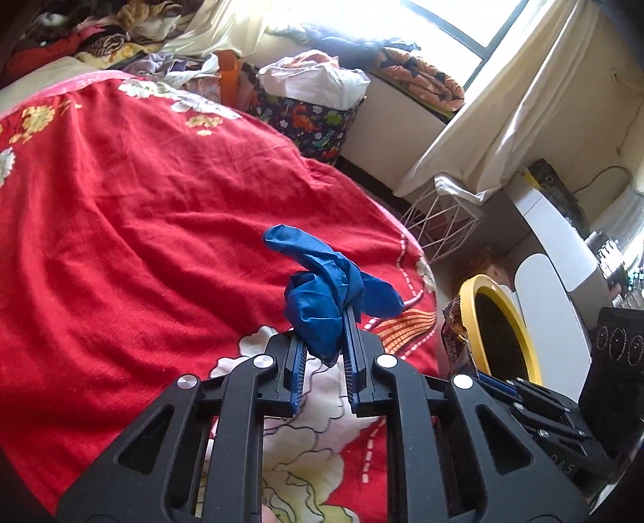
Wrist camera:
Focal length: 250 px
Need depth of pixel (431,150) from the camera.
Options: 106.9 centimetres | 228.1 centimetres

106.9 centimetres

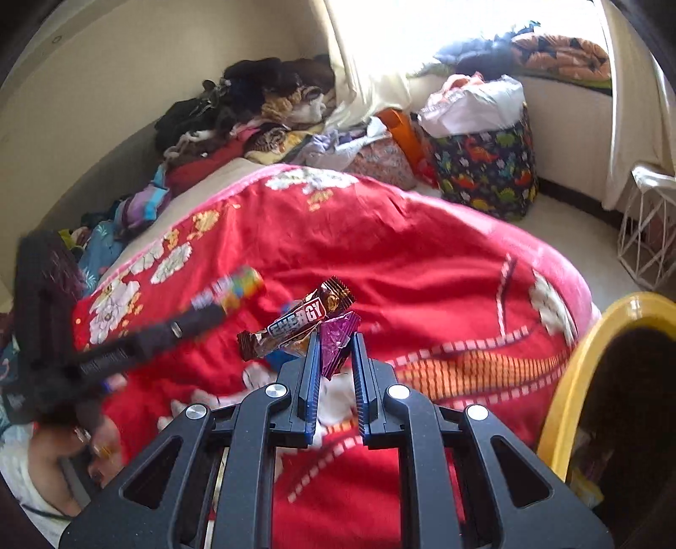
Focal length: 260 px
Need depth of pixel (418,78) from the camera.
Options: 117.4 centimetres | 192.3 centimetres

117.4 centimetres

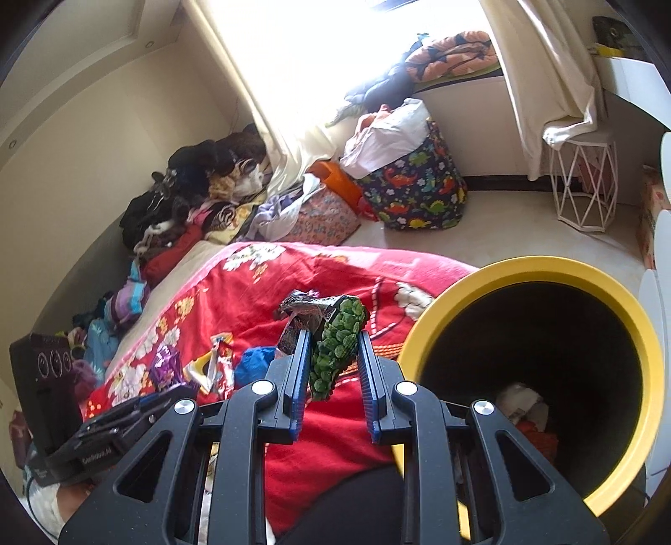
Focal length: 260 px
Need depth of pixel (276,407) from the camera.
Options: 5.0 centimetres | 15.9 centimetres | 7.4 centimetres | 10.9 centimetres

7.4 centimetres

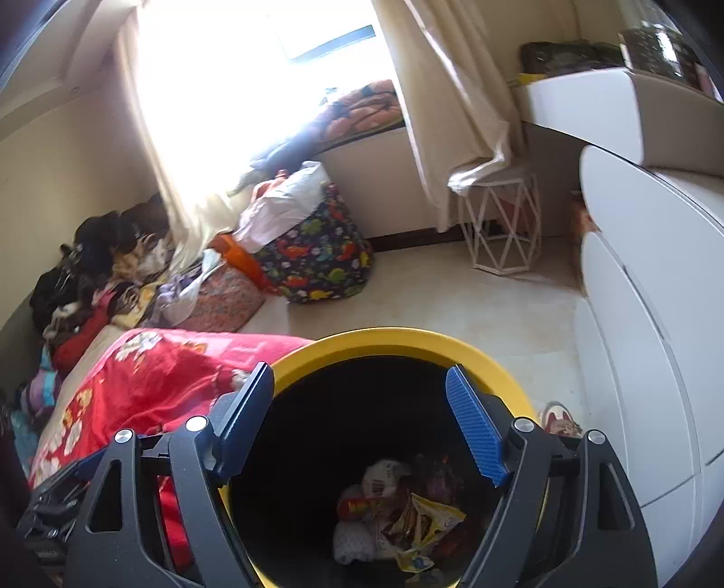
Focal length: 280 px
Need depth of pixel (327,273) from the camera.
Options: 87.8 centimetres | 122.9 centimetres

122.9 centimetres

